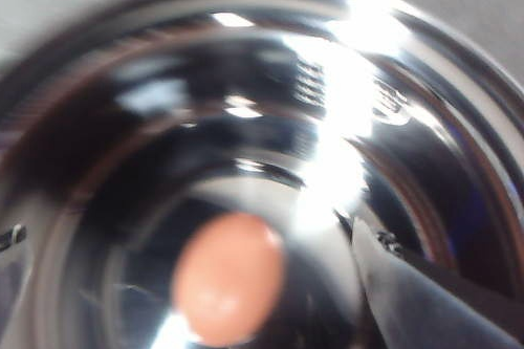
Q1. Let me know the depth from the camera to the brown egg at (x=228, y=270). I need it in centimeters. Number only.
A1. 19.7

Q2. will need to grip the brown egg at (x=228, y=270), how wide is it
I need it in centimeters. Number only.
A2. 5.3

